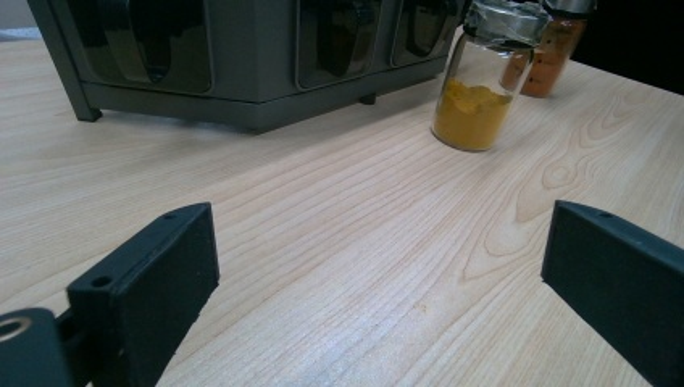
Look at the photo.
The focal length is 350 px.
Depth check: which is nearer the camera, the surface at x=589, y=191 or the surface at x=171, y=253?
the surface at x=171, y=253

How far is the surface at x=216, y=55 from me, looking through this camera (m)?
about 0.23 m

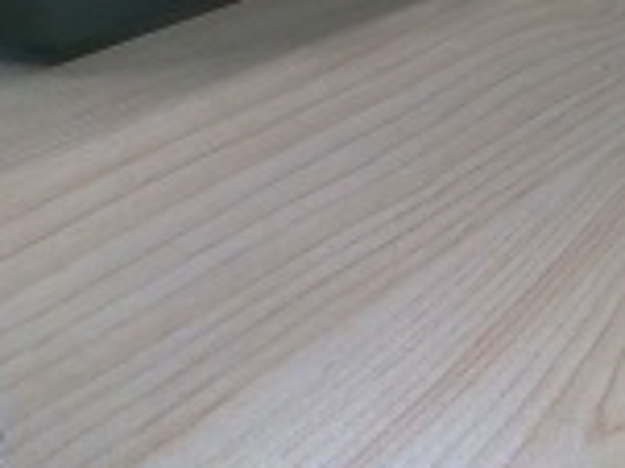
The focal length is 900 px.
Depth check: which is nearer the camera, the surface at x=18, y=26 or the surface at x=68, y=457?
the surface at x=68, y=457

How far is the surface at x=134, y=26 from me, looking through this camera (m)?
about 0.28 m

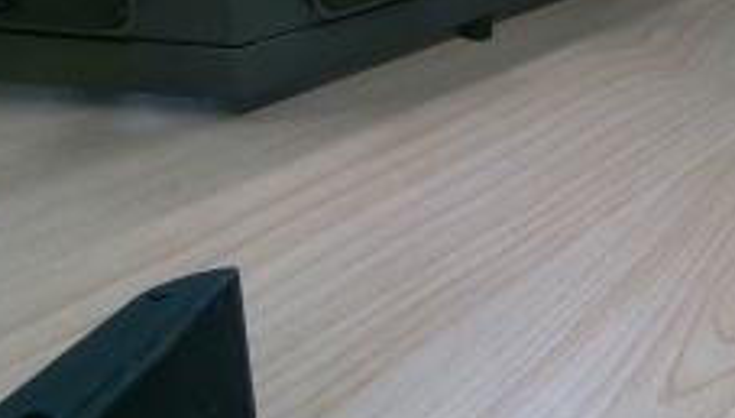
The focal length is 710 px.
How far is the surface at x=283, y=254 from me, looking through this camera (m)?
about 0.22 m

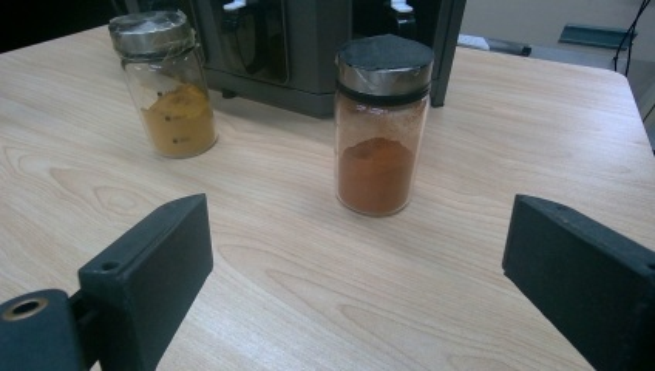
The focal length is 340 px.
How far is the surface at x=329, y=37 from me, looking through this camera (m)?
about 0.34 m

